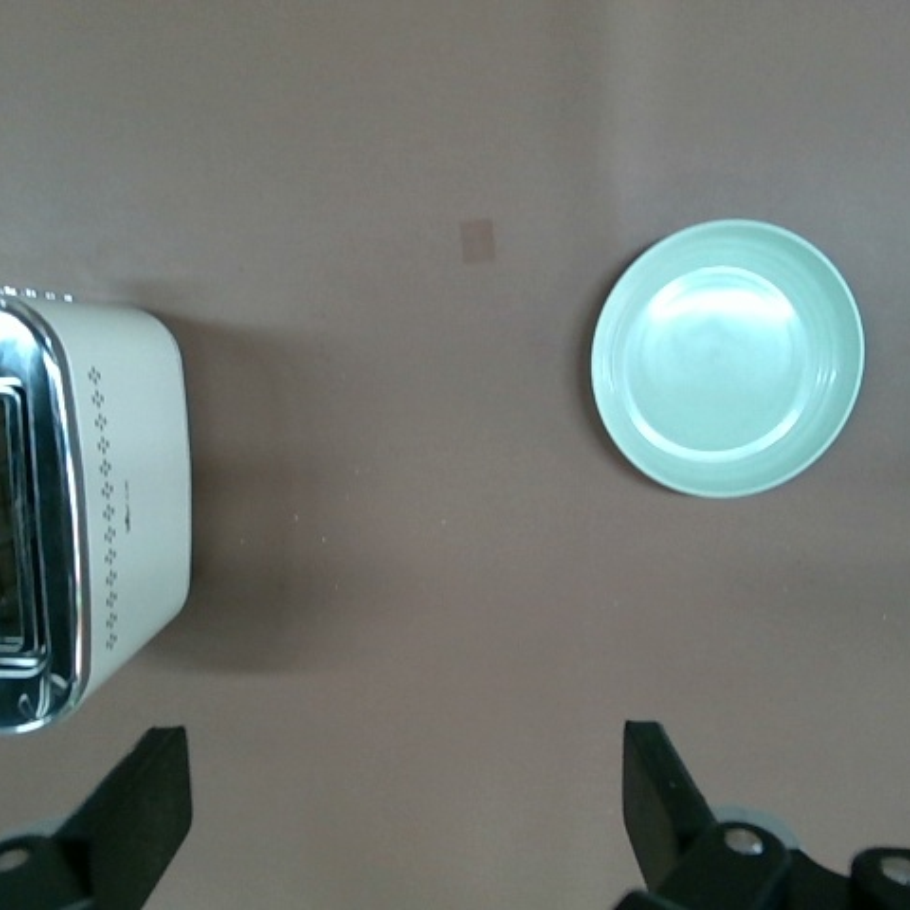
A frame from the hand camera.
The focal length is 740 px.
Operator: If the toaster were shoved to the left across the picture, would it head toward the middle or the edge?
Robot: The edge.
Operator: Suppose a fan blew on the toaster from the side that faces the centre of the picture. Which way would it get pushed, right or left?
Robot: Left.
